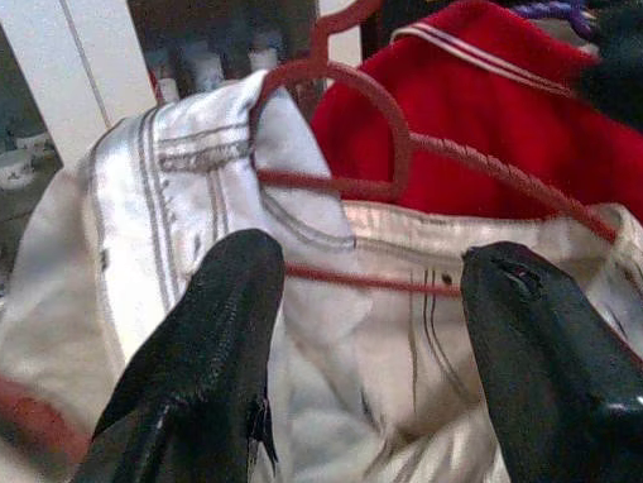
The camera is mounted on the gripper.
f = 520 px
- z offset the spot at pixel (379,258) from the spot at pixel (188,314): 0.292 m.
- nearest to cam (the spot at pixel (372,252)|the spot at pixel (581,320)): The spot at pixel (581,320).
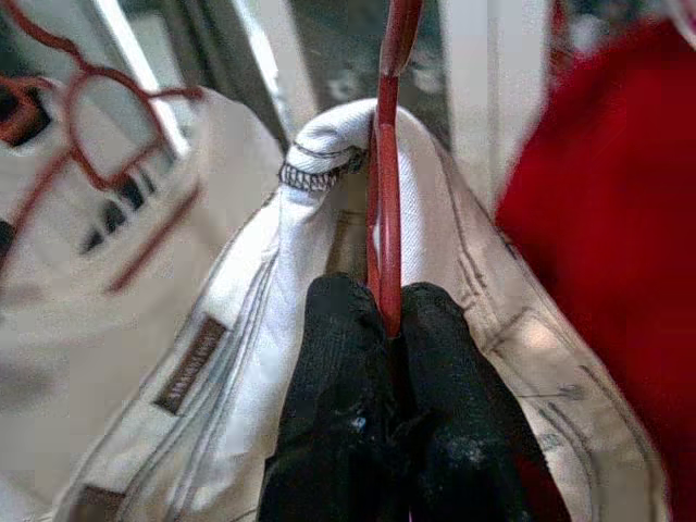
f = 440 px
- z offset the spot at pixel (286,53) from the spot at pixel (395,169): 0.645 m.
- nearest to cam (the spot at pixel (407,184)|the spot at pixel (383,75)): The spot at pixel (383,75).
